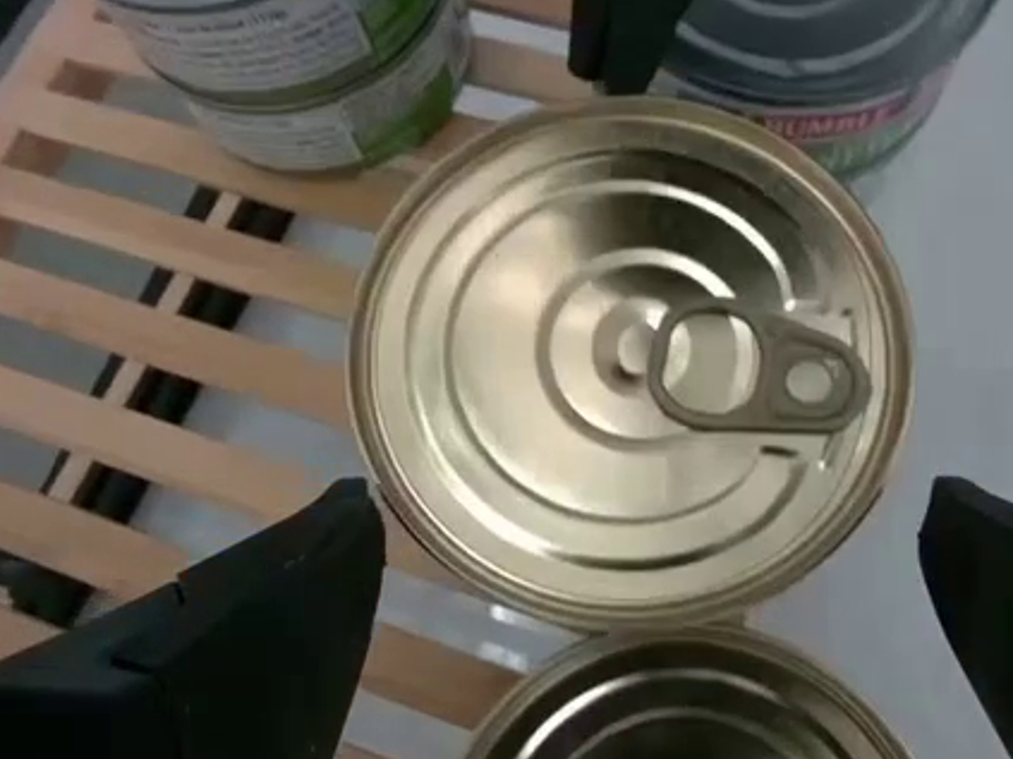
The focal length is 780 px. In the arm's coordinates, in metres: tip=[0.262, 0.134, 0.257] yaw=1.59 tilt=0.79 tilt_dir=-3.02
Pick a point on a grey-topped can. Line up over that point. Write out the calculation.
Grey-topped can: pixel (262, 22)
Spot straight below the gripper: (652, 529)
Error right in the picture ≈ -0.078 m
Error up in the picture ≈ 0.109 m
Picture right, in the arm's axes = (cos(yaw), sin(yaw)) = (cos(1.59), sin(1.59)) = (-0.019, 1.000)
Picture up, in the arm's axes = (-sin(yaw), cos(yaw)) = (-1.000, -0.019)
Move = error right × picture right + error up × picture up = -0.078 × (-0.019, 1.000) + 0.109 × (-1.000, -0.019) = (-0.108, -0.080) m
Target = tip + move = (0.262, 0.134) + (-0.108, -0.080) = (0.154, 0.054) m
Length of the move = √((-0.108)² + (-0.080)²) = 0.134 m
Lined up to begin with (within 0.02 m)? 0.134 ≥ 0.02, so no
